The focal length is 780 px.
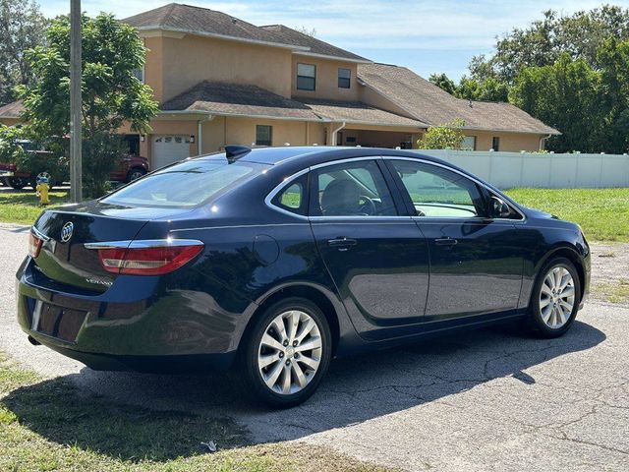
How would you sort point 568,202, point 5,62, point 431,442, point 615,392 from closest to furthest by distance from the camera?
1. point 431,442
2. point 615,392
3. point 568,202
4. point 5,62

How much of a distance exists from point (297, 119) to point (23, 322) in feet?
85.6

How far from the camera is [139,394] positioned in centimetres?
529

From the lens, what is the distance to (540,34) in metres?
74.1

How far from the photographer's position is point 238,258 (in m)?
4.75

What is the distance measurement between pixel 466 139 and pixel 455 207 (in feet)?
110

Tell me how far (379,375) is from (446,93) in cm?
3930

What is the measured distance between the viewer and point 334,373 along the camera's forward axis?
5887 millimetres

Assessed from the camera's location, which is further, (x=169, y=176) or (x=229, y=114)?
(x=229, y=114)

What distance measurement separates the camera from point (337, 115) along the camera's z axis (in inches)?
1286

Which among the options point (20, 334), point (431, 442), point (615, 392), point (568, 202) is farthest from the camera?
point (568, 202)

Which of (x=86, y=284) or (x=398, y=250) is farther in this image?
(x=398, y=250)

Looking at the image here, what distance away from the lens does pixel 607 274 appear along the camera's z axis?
1047 cm

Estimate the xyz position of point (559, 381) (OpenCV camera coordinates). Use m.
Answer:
(1.78, 1.05, 5.69)

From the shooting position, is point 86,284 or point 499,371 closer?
point 86,284

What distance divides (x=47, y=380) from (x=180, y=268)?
1696 mm

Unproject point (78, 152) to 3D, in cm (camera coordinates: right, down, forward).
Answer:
(-468, -165, 1552)

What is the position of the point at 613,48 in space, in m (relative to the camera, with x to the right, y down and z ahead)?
(18.31, -11.45, 47.91)

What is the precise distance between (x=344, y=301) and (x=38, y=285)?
78.2 inches

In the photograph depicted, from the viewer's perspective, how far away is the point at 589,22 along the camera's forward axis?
74688 mm

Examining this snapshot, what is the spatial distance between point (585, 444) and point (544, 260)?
2.49m

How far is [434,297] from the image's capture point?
5.85 m

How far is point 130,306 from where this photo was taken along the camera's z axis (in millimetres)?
4492
